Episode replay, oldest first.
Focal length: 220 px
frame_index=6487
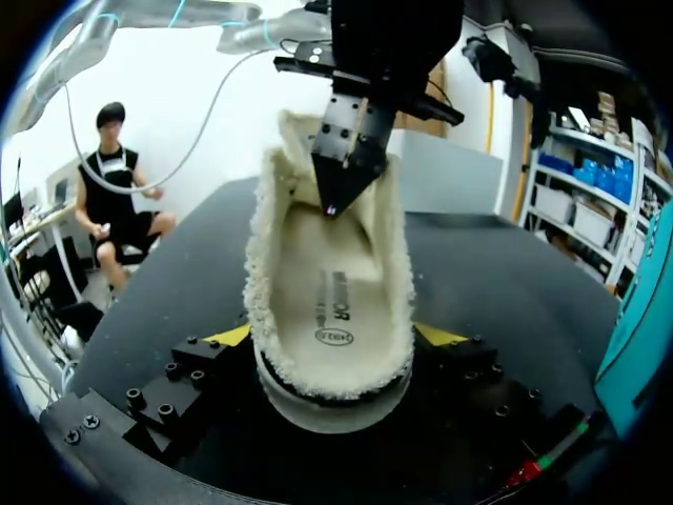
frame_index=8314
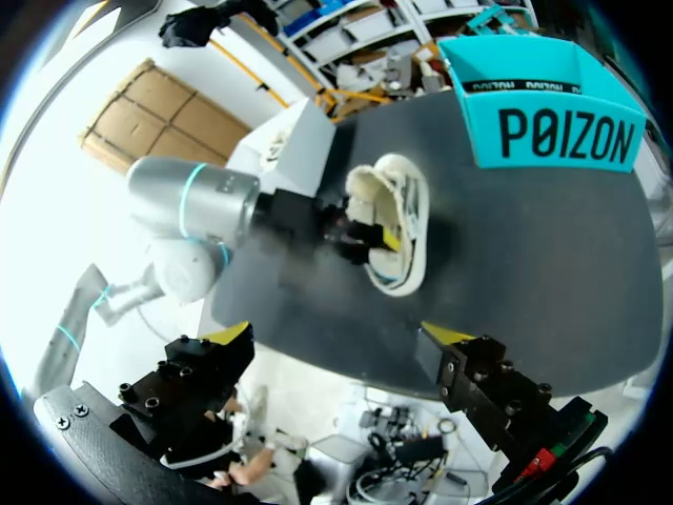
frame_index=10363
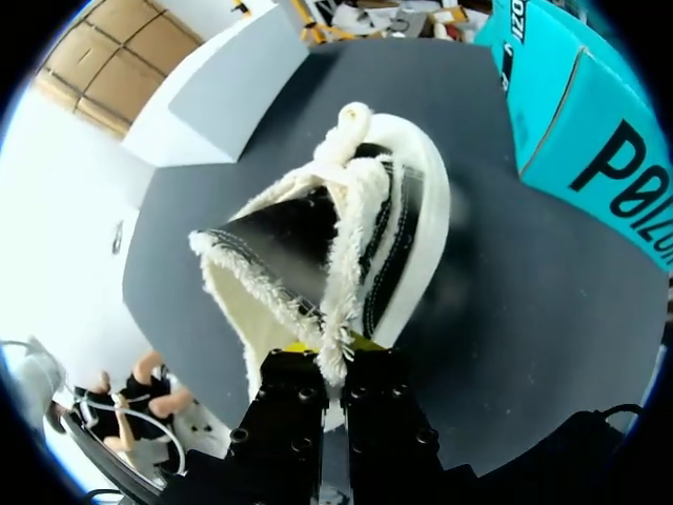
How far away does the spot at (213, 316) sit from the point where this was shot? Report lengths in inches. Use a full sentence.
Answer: The picture puts the spot at (213, 316) at a depth of 9.2 in.
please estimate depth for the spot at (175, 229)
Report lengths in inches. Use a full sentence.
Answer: The distance from the camera to the spot at (175, 229) comes out to 12.3 in.
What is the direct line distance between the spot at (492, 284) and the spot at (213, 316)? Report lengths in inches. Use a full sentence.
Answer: Taking depth into account, the spot at (492, 284) and the spot at (213, 316) are 11.6 in apart.
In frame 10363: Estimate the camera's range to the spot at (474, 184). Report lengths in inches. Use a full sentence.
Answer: The z-distance from the camera to the spot at (474, 184) is 6.7 in.
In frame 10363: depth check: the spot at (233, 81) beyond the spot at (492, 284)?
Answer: Yes.
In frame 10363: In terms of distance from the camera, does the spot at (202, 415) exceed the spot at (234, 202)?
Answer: Yes.
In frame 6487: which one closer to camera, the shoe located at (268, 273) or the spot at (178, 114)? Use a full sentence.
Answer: Of the shoe located at (268, 273) and the spot at (178, 114), the lower depth value goes to the shoe located at (268, 273).
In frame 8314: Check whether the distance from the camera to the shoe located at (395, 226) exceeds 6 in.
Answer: Yes.
